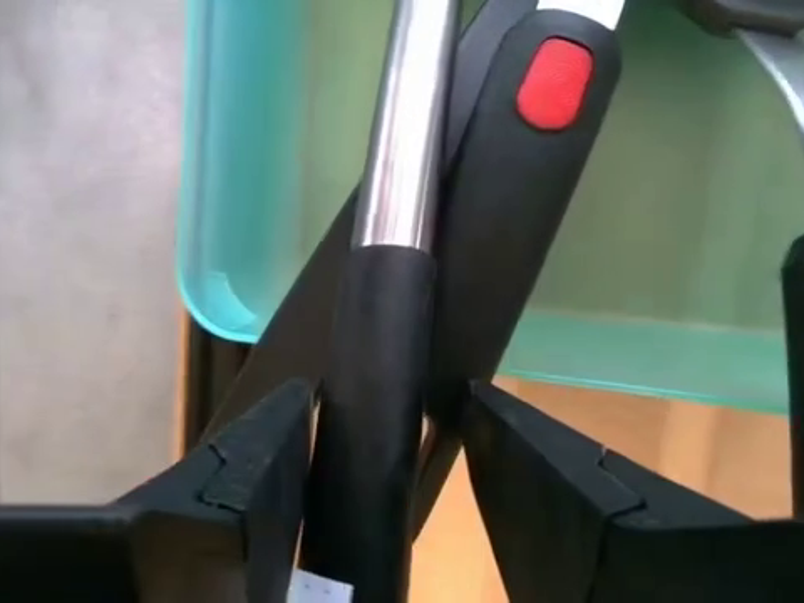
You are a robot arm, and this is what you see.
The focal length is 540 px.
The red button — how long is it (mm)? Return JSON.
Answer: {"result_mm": 17}
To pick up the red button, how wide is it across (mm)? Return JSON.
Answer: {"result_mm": 12}
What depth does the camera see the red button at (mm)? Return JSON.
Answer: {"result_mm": 102}
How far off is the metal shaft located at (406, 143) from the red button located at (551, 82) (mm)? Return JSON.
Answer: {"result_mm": 32}
